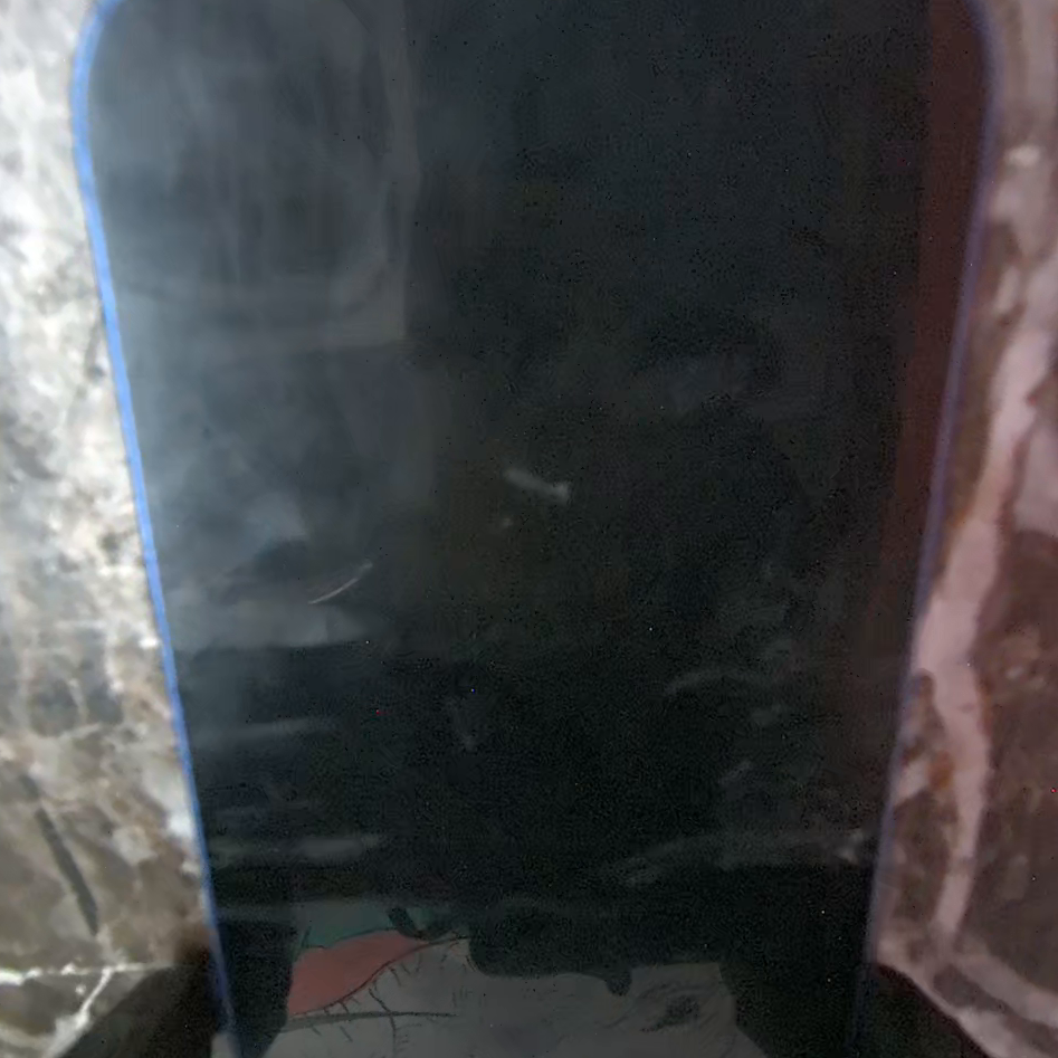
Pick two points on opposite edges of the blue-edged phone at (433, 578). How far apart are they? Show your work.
True span ≈ 7.8 cm
Endpoints: (151, 578), (917, 578)
Span in pixels = 917 - 151 = 766 px
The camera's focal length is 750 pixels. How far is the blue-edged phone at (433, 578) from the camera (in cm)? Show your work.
Depth = focal length × true span / span in pixels = 750 × 7.8 / 766 = 7.6 cm
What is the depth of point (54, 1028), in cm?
9.8
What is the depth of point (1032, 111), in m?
0.063
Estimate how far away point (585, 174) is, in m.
0.064
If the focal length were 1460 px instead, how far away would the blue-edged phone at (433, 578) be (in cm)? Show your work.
Depth = focal length × true span / span in pixels = 1460 × 7.8 / 766 = 14.9 cm
